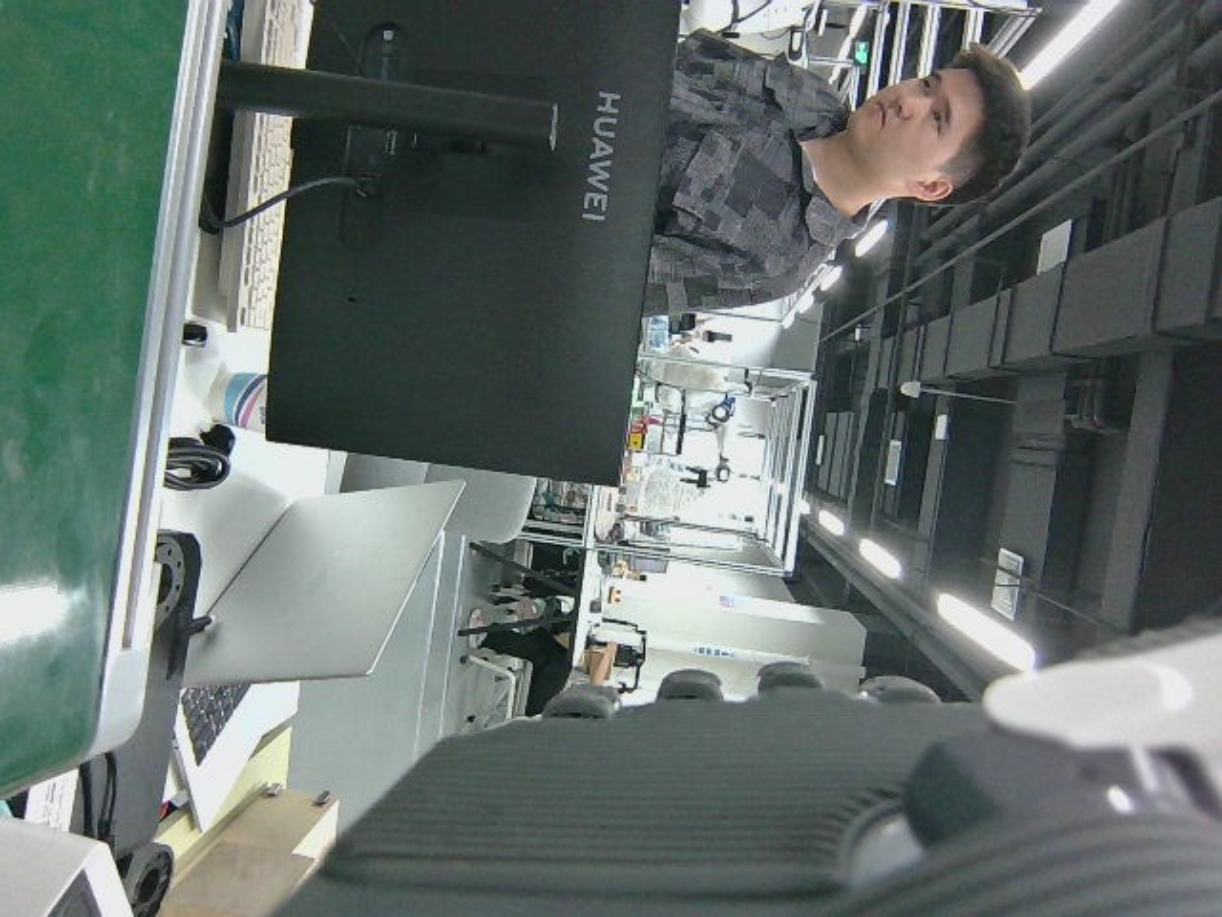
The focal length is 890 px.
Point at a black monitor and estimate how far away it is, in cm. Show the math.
Location: (461, 297)
Endpoints: (295, 199), (647, 243)
Apparent size = sqrt((647 - 295)**2 + (243 - 199)**2) = 355 px
Real size ~ 30.6 cm
Depth = focal length * real size / apparent size = 890 * 30.6 / 355 = 76.7 cm
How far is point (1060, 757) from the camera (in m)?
0.078
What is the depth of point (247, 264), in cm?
77.6
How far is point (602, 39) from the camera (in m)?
0.726
